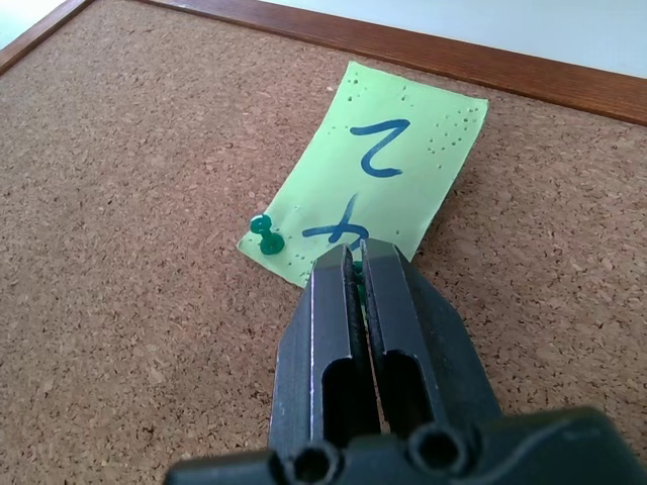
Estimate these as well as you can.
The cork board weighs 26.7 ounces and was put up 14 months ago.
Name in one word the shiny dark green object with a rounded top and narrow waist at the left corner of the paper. Pushpin
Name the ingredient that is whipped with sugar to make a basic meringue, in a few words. Egg whites
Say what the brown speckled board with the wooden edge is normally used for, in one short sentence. It is used for displaying notes and papers.
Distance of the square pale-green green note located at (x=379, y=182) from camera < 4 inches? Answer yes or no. no
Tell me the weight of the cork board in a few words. 26.7 ounces
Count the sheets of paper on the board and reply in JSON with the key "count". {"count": 1}
